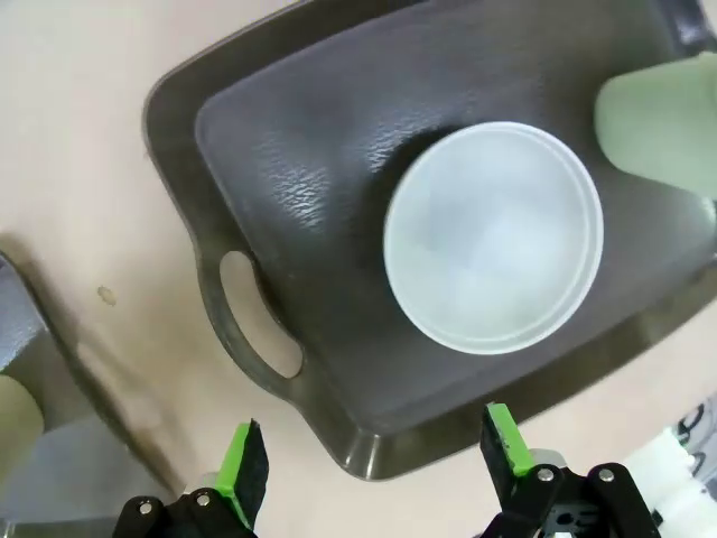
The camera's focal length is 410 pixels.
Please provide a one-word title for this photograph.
Tableware

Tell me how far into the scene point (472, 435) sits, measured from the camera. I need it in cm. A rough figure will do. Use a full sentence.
In camera coordinates, point (472, 435) has a depth of 26 centimetres.

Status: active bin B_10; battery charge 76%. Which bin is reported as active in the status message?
The active bin is reported as B_10.

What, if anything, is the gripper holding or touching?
Nothing visible

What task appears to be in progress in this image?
The robot appears to be preparing to handle dishes on a tray.

